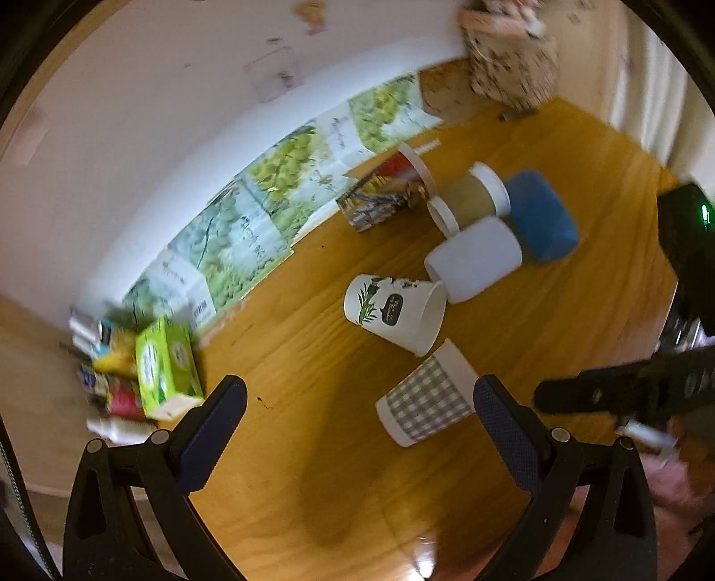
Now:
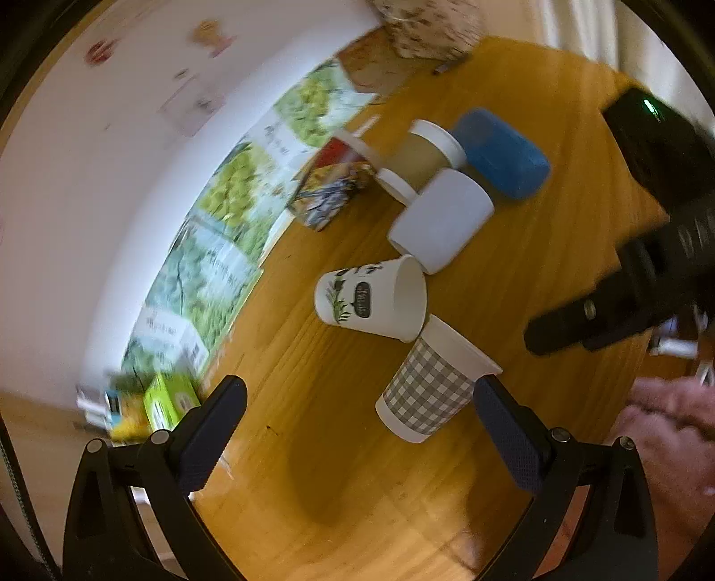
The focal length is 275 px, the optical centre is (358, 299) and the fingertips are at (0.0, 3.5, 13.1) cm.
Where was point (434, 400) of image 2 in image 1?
[432, 412]
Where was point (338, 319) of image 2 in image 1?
[362, 319]
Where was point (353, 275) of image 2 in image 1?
[388, 285]
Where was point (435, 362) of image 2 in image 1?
[442, 380]
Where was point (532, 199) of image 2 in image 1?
[554, 264]
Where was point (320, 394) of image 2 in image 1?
[320, 381]
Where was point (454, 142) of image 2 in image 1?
[505, 193]
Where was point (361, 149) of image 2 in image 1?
[422, 172]
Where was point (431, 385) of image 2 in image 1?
[433, 399]
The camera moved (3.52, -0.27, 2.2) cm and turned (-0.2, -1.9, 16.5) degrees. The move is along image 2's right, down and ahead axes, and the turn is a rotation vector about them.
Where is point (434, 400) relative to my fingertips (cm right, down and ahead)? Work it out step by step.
Same point in image 1: (432, 412)
Lens distortion: too large to triangulate
Depth by eye ≈ 17.5 cm
Right of the camera ≈ 5.2 cm
Down from the camera ≈ 6.9 cm
Offset = (right, down, depth) - fingertips = (5.2, 6.9, 17.5) - (0.0, 3.5, 13.1) = (5.2, 3.4, 4.4) cm
Between the fingers? no
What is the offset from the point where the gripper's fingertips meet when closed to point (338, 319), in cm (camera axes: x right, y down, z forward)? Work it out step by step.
Same point in image 1: (362, 319)
Lens distortion: small
Corrected for the turn = (362, 319) rotated by (0.2, 1.9, -16.5) degrees = (376, 315)
Parallax in x = 376 - 338 = 38 px
Pixels from centre = 376 - 358 = 18 px
Depth = (focal length · move right - pixels from centre · move ahead) / parallax = (275 · 3.52 - 18 · 2.2) / 38 = (968 - 39.6) / 38 = 928.4 / 38 = 24.4 cm
Right of the camera = (x - centre x) · depth / focal length = (338 - 358) · 24.4 / 275 = -1.8 cm
Down from the camera = (y - centre y) · depth / focal length = (319 - 299) · 24.4 / 275 = 1.8 cm
Offset = (right, down, depth) - fingertips = (-1.8, 1.8, 24.4) - (0.0, 3.5, 13.1) = (-1.8, -1.7, 11.3) cm
Between the fingers? no
